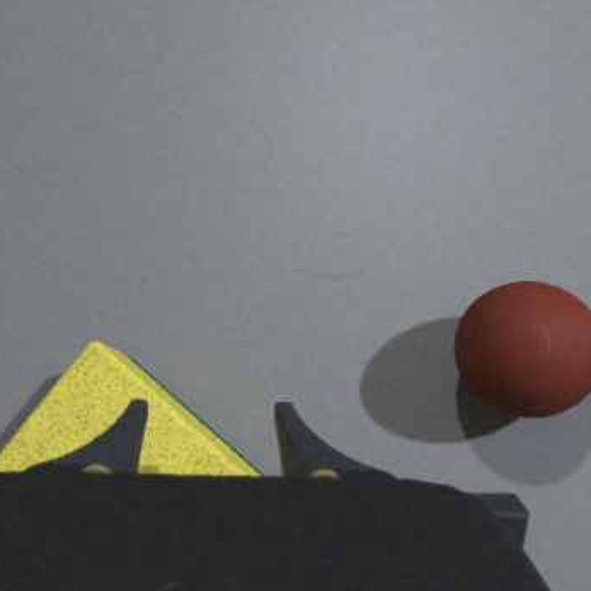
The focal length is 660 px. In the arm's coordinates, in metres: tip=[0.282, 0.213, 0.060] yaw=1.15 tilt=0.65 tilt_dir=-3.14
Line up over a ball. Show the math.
Ball: pixel (530, 350)
Where the gripper would land if lowered vertically: (280, 437)
Gap right in the picture ~ 0.075 m
Gap up in the picture ~ 0.019 m
Picture right, in the arm's axes = (cos(yaw), sin(yaw)) = (cos(1.15), sin(1.15)) = (0.408, 0.913)
Picture up, in the arm's axes = (-sin(yaw), cos(yaw)) = (-0.913, 0.408)
Move = gap right * picture right + gap up * picture up = 0.075 * (0.408, 0.913) + 0.019 * (-0.913, 0.408) = (0.013, 0.076) m
Target = tip + move = (0.282, 0.213) + (0.013, 0.076) = (0.295, 0.289) m
Length of the move = sqrt(0.013**2 + 0.076**2) = 0.077 m
Already lined up (within 0.02 m)? 0.077 >= 0.02, so no
